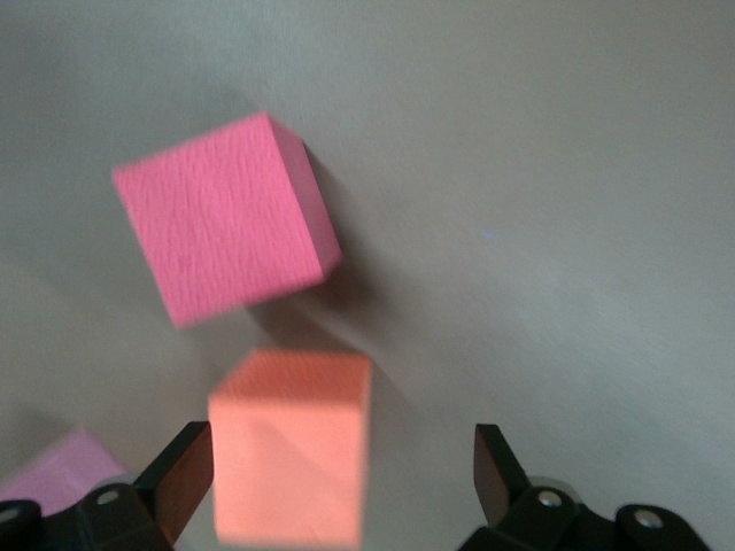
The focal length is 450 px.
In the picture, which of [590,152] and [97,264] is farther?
[97,264]

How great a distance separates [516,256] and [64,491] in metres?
0.246

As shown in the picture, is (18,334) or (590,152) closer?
(590,152)

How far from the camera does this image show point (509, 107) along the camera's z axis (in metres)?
0.203

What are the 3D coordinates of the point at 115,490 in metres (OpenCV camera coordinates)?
(-0.056, 0.046, 0.096)

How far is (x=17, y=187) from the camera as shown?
0.221 meters

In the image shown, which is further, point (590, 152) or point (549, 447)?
point (549, 447)

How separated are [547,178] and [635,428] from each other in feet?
0.445

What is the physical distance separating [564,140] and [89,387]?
0.894ft

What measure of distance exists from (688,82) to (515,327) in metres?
0.135

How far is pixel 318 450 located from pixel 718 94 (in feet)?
0.761

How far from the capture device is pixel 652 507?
0.309 ft

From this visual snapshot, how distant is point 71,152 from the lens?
217 millimetres

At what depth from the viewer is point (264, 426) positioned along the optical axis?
172mm

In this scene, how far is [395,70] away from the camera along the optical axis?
20.3cm

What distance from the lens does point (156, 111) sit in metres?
0.212

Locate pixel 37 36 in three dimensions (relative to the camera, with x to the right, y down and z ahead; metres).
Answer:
(-0.157, -0.115, 0.209)

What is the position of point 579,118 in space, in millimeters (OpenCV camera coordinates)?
(95, -74, 202)

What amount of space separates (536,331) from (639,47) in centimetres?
13.6

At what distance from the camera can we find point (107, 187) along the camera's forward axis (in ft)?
0.718

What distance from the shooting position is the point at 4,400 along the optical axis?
24.2 cm
